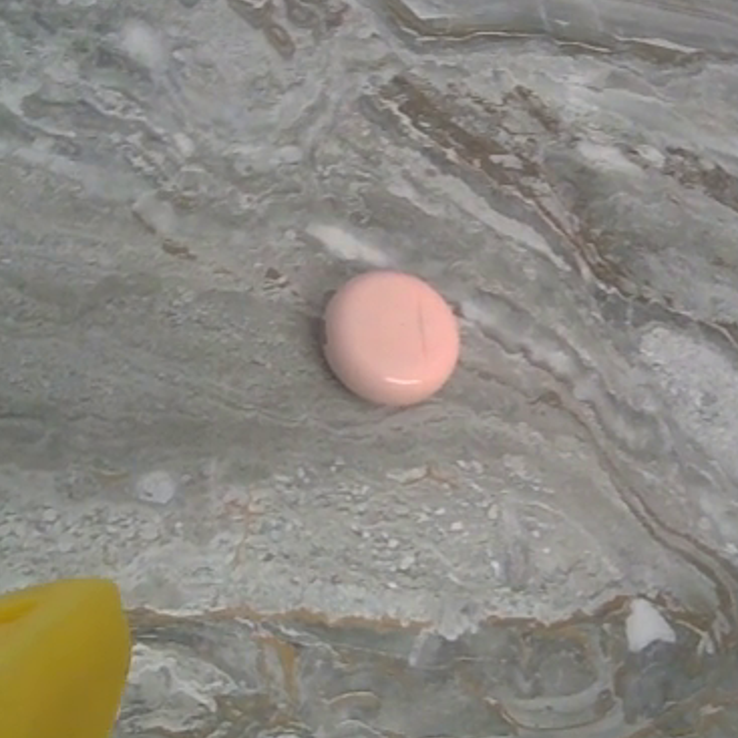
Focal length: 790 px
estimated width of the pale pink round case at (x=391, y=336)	48 mm.
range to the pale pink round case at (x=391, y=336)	272 mm.
